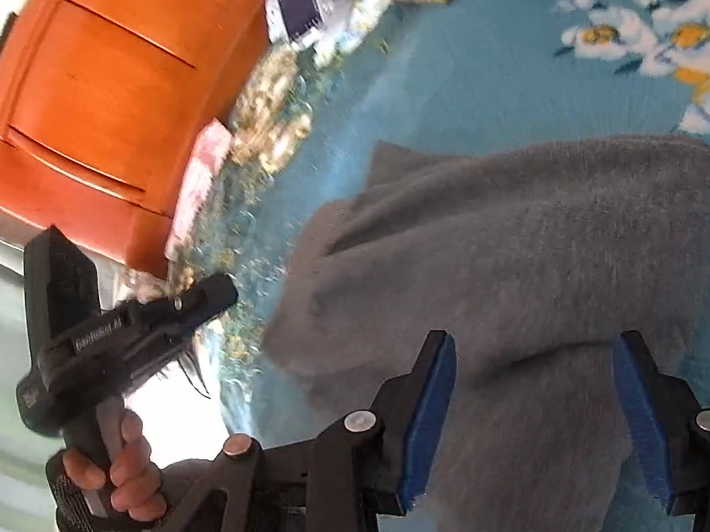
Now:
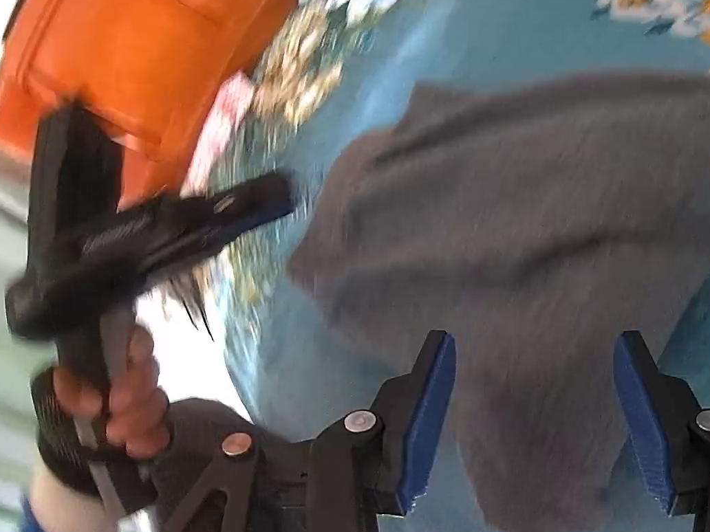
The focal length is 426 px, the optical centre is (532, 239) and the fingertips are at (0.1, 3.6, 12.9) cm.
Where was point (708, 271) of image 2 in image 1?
[684, 352]
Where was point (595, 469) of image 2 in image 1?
out of view
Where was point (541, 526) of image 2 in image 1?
out of view
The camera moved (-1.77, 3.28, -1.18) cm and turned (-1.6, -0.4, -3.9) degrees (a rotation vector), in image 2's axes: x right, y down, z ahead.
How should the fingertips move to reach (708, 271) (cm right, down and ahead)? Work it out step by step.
Match in image 1: (684, 352)
Lens distortion: too large to triangulate
Depth by eye ≈ 17.9 cm
Right of the camera ≈ 7.9 cm
Down from the camera ≈ 1.5 cm
From the fingertips = (right, down, depth) - fingertips = (7.9, 1.5, 17.9) - (0.1, 3.6, 12.9) = (7.8, -2.1, 5.0) cm
Between the fingers? no
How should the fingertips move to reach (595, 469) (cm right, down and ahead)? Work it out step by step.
Match in image 1: out of view, so can't triangulate
Depth by eye ≈ 16.1 cm
Right of the camera ≈ 2.7 cm
Down from the camera ≈ 9.8 cm
From the fingertips = (right, down, depth) - fingertips = (2.7, 9.8, 16.1) - (0.1, 3.6, 12.9) = (2.6, 6.2, 3.2) cm
Between the fingers? no
